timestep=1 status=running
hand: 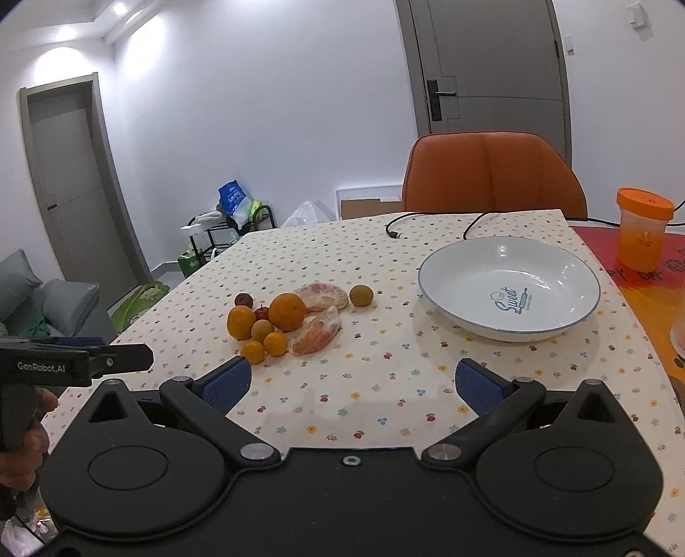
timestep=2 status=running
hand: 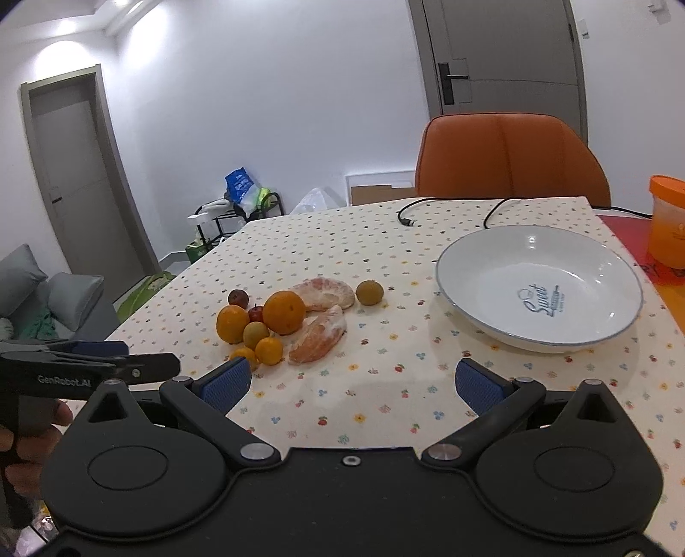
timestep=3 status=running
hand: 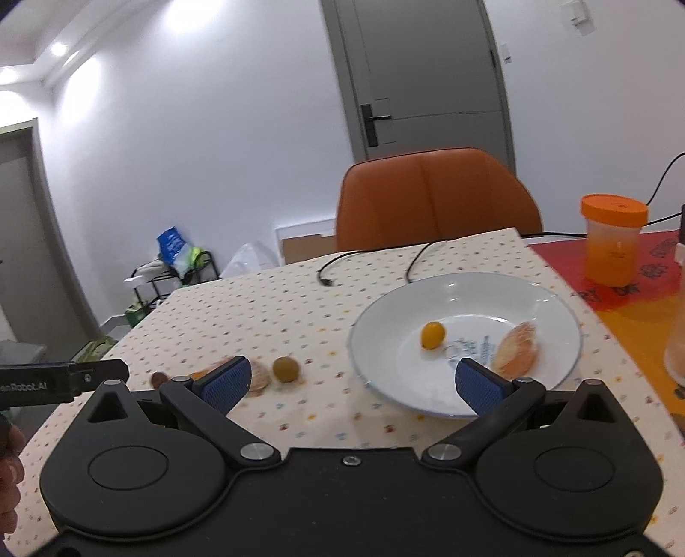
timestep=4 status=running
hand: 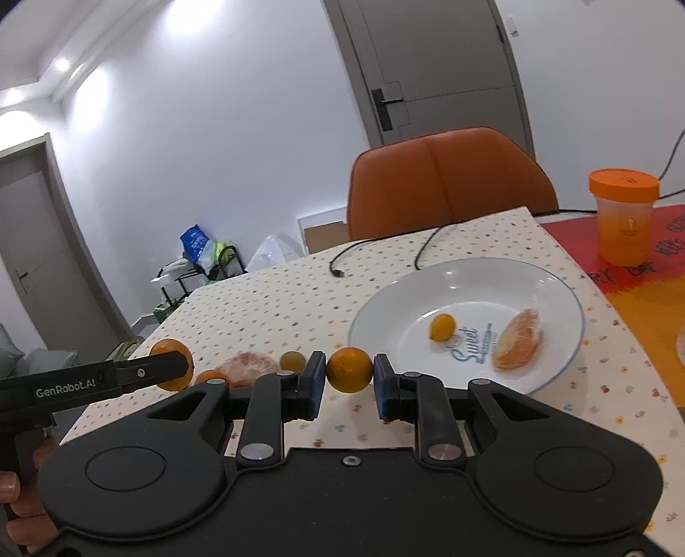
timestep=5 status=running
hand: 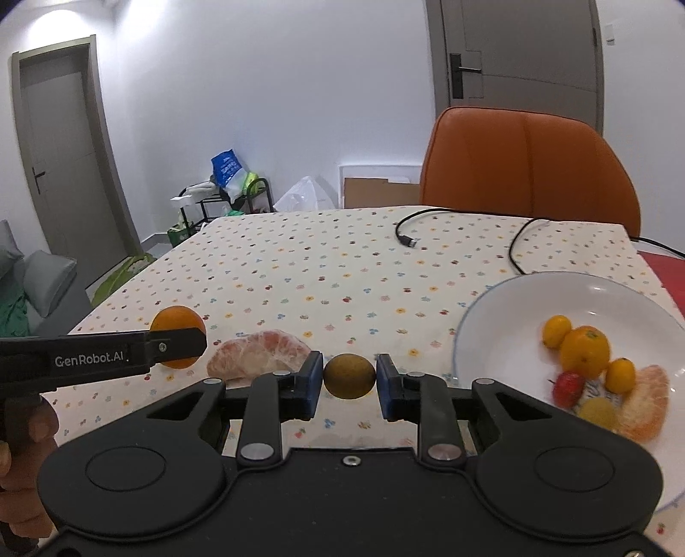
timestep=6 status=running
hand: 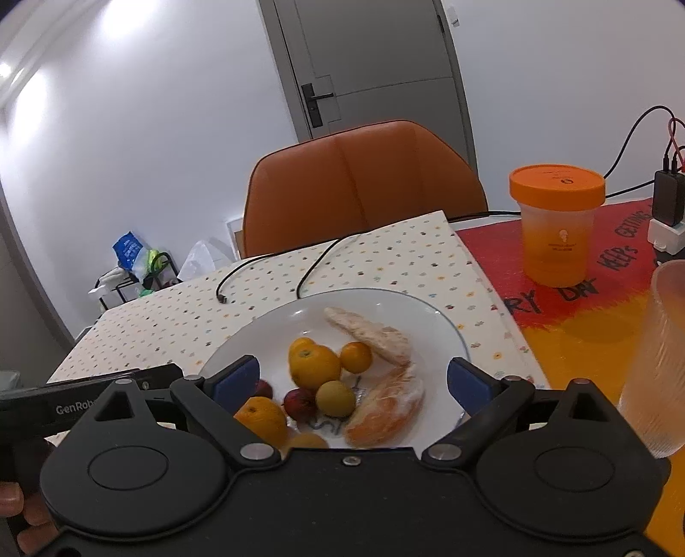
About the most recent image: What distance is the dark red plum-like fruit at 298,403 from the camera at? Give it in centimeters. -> 20.5
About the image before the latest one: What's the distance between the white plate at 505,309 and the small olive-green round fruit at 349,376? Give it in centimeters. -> 14.6
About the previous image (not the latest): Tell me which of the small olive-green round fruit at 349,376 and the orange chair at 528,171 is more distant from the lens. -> orange chair
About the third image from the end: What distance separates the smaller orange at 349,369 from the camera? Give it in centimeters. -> 12.4
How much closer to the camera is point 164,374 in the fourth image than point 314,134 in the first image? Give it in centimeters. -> 154.0
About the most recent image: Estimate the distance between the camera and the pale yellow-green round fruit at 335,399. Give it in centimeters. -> 20.0
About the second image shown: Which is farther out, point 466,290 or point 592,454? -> point 466,290
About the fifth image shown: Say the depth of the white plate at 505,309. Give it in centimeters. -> 21.2
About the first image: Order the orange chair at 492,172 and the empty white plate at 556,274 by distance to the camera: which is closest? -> empty white plate
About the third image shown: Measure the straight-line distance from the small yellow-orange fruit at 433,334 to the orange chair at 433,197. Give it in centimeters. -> 47.4
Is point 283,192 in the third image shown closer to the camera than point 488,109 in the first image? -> Nope
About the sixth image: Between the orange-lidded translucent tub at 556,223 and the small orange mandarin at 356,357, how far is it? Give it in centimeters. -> 20.6
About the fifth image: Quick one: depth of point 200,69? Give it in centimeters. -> 149.7
